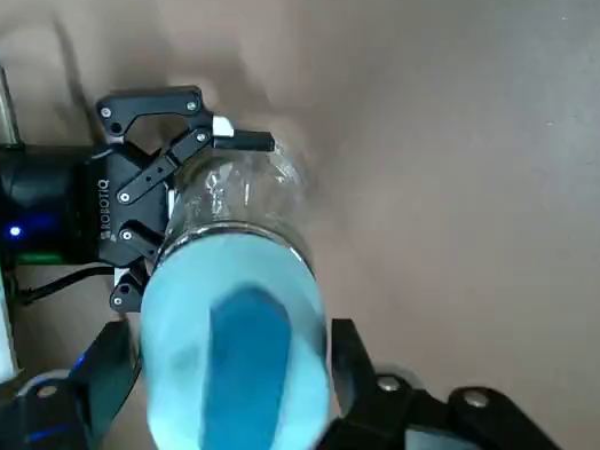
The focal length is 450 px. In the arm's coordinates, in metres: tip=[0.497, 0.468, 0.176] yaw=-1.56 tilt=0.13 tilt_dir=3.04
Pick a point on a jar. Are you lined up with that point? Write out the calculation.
Jar: pixel (239, 192)
Spot straight below the gripper: (233, 332)
Gap right in the image ≈ 0.000 m
Gap up in the image ≈ 0.036 m
Image right, in the arm's axes = (cos(yaw), sin(yaw)) = (cos(-1.56), sin(-1.56)) = (0.011, -1.000)
Image up, in the arm's axes = (-sin(yaw), cos(yaw)) = (1.000, 0.011)
Move = gap right × image right + gap up × image up = 0.000 × (0.011, -1.000) + 0.036 × (1.000, 0.011) = (0.036, 0.000) m
New position = tip + move = (0.497, 0.468) + (0.036, 0.000) = (0.533, 0.468) m
Length of the move = √(0.036² + 0.000²) = 0.036 m
Lined up (within 0.02 m)? 0.036 ≥ 0.02, so no
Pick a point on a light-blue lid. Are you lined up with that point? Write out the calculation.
Light-blue lid: pixel (233, 347)
Spot straight below the gripper: (233, 332)
Gap right in the image ≈ 0.003 m
Gap up in the image ≈ 0.022 m, ignoring height (the point only appears below the landing spot because of the viewpoint)
Image right, in the arm's axes = (cos(yaw), sin(yaw)) = (cos(-1.56), sin(-1.56)) = (0.011, -1.000)
Image up, in the arm's axes = (-sin(yaw), cos(yaw)) = (1.000, 0.011)
Move = gap right × image right + gap up × image up = 0.003 × (0.011, -1.000) + 0.022 × (1.000, 0.011) = (0.022, -0.003) m
New position = tip + move = (0.497, 0.468) + (0.022, -0.003) = (0.519, 0.465) m
Length of the move = √(0.022² + (-0.003)²) = 0.022 m
Lined up (within 0.02 m)? 0.022 ≥ 0.02, so no
